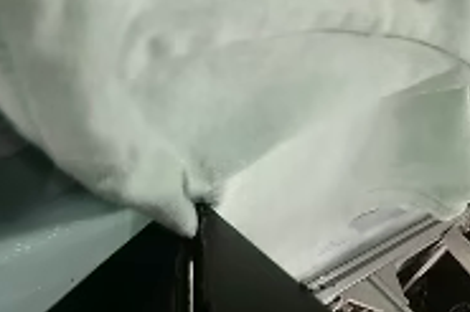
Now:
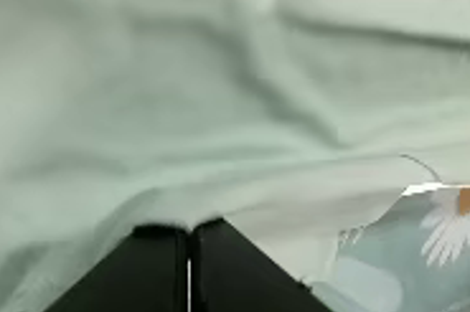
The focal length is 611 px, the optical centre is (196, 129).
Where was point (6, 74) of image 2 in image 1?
out of view
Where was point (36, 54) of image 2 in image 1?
out of view
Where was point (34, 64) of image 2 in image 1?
out of view
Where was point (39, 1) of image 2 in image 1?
out of view
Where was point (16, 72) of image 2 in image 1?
out of view
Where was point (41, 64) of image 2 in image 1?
out of view
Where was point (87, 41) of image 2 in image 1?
out of view
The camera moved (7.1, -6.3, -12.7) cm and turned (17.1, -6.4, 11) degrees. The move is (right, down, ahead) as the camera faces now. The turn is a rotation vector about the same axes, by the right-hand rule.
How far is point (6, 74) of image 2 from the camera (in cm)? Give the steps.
Same point in image 1: out of view, so can't triangulate
Depth by eye ≈ 19.7 cm
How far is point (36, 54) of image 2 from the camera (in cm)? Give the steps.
Same point in image 1: out of view, so can't triangulate
Depth by eye ≈ 20.1 cm
